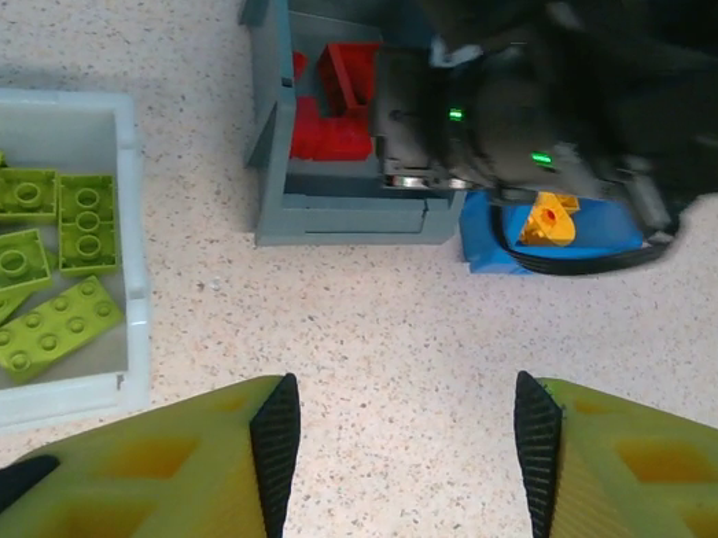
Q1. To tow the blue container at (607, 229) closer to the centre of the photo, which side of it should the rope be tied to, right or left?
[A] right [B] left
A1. [B] left

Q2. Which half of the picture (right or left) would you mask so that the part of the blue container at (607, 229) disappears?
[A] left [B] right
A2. [B] right

